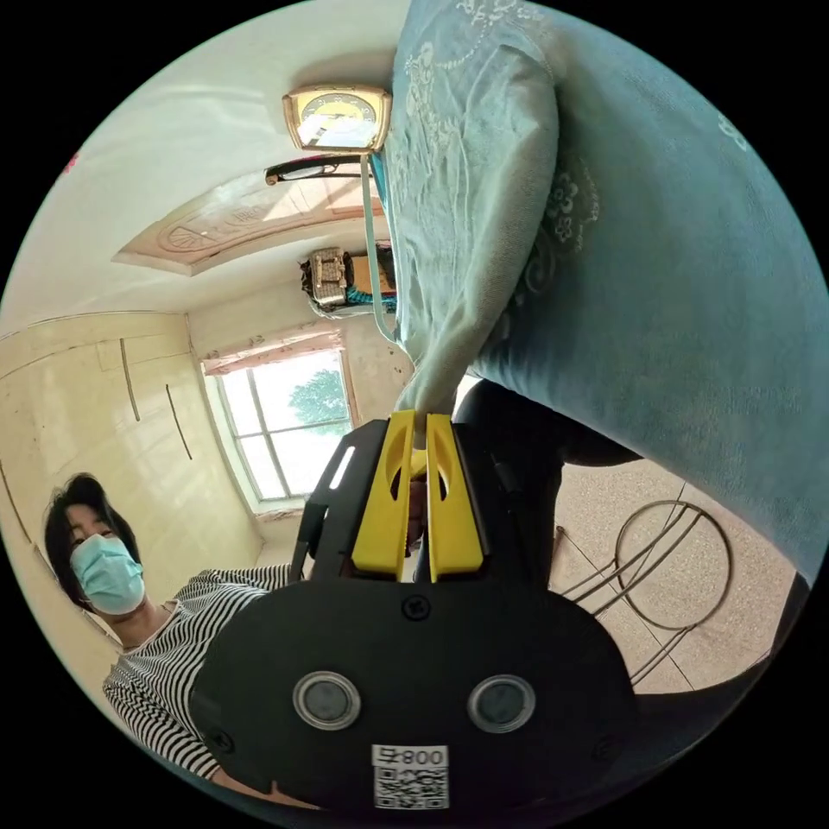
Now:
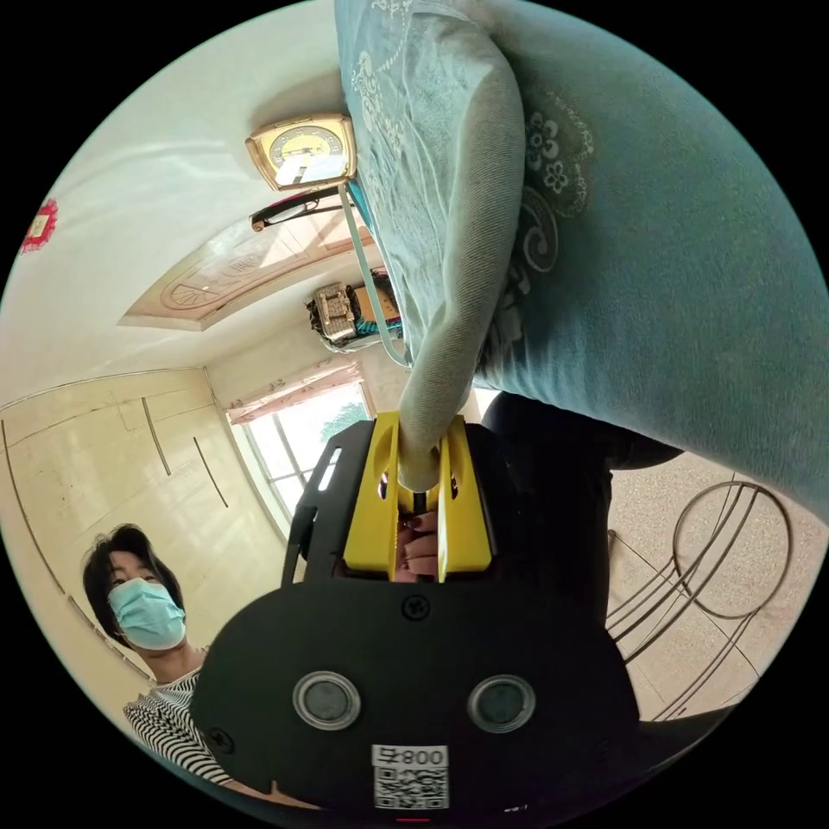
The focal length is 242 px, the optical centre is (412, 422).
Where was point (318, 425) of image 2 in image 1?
[289, 387]
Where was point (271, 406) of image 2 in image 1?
[247, 361]
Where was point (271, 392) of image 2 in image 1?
[249, 347]
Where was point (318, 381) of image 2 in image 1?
[298, 342]
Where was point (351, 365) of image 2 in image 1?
[334, 332]
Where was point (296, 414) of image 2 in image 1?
[271, 372]
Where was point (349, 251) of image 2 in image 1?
[354, 219]
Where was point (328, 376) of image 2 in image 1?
[309, 340]
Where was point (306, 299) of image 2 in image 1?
[301, 258]
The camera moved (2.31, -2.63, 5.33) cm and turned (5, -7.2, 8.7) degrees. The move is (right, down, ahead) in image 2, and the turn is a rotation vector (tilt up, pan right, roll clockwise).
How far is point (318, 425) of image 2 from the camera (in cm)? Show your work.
In image 1: (289, 387)
Lens distortion: too large to triangulate
Depth by eye ≈ 350.1 cm
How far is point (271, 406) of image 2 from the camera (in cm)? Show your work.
In image 1: (247, 361)
Lens distortion: too large to triangulate
Depth by eye ≈ 317.9 cm
